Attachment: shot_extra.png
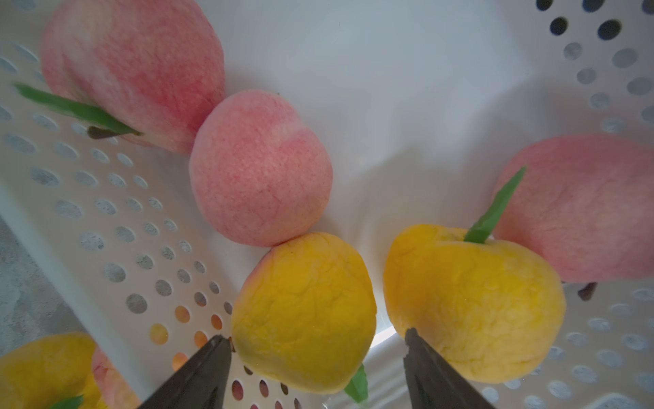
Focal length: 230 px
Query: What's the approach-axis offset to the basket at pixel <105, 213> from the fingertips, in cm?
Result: 3.2 cm.
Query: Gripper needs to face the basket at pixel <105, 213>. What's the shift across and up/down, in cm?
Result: Left: 9.9 cm, up: 4.0 cm.
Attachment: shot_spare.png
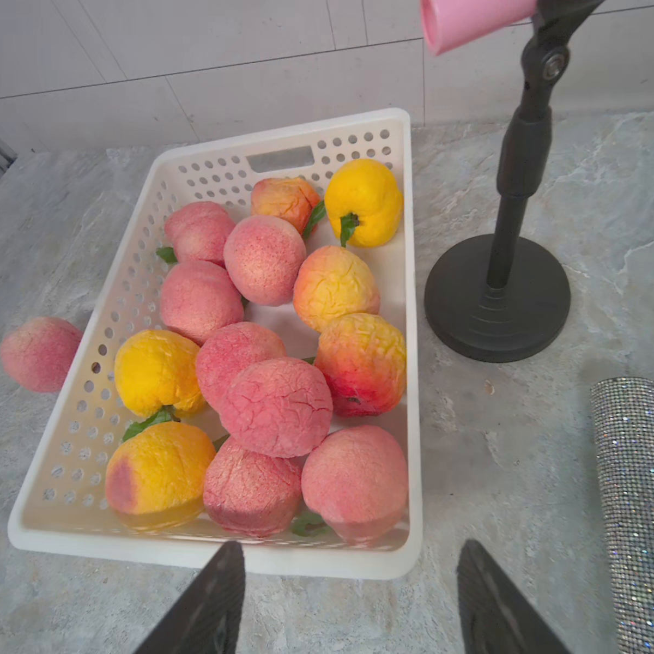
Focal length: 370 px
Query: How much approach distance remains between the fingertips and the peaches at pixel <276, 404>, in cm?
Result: 10.7 cm.
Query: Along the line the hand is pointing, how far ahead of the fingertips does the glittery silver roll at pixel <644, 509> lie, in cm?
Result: 8.1 cm.
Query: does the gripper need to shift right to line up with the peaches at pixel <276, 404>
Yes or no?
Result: No.
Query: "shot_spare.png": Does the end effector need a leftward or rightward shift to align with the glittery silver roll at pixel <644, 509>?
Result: Right.
